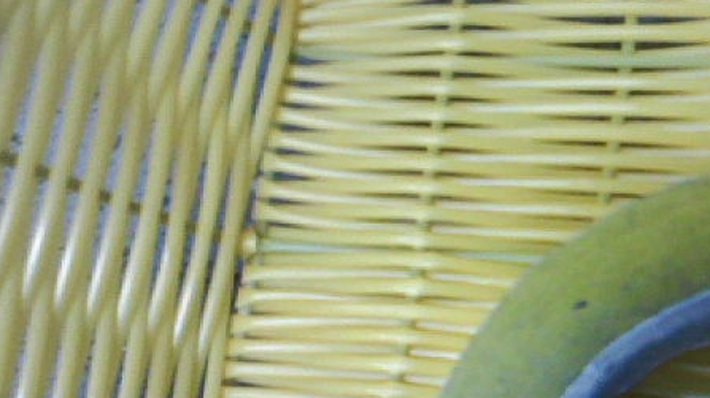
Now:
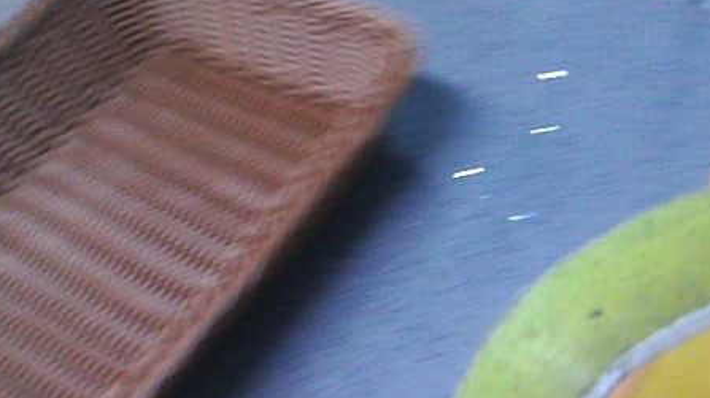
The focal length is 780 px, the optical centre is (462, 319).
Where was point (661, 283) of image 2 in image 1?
moved
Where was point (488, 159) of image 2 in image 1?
out of view
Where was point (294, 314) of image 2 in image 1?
out of view
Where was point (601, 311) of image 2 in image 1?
moved
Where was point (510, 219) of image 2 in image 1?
out of view
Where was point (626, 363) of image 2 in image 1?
moved
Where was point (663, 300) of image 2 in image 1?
moved
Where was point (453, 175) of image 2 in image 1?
out of view
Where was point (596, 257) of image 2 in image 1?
moved
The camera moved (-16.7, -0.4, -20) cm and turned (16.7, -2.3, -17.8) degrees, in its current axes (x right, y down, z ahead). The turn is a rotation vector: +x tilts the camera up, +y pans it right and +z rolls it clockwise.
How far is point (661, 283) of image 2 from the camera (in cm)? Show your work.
In image 1: it moved, so can't triangulate
Depth by eye ≈ 9.3 cm
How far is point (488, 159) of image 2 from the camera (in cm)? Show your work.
In image 1: out of view, so can't triangulate
Depth by eye ≈ 46.3 cm
